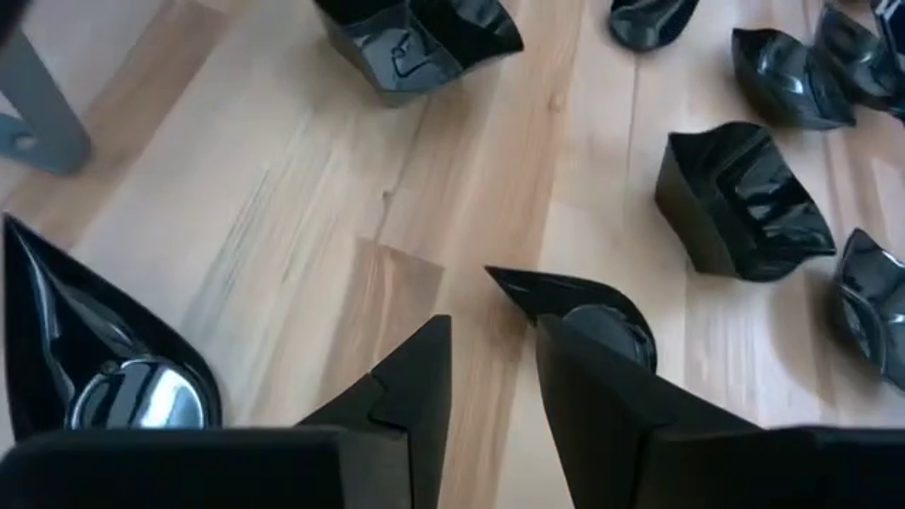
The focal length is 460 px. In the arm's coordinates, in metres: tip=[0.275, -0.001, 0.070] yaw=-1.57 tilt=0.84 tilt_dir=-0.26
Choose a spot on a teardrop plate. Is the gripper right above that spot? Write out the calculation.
Teardrop plate: pixel (573, 300)
Going straight down, the gripper lands at: (425, 395)
Gap right in the picture ≈ 0.060 m
Gap up in the picture ≈ 0.040 m
Picture right, in the arm's axes = (cos(yaw), sin(yaw)) = (cos(-1.57), sin(-1.57)) = (0.001, -1.000)
Picture up, in the arm's axes = (-sin(yaw), cos(yaw)) = (1.000, 0.001)
Move = gap right * picture right + gap up * picture up = 0.060 * (0.001, -1.000) + 0.040 * (1.000, 0.001) = (0.040, -0.060) m
Goal = tip + move = (0.275, -0.001) + (0.040, -0.060) = (0.315, -0.061) m
Distance to move = sqrt(0.040^2 + (-0.060)^2) = 0.072 m
Lined up (within 0.02 m)? 0.072 >= 0.02, so no
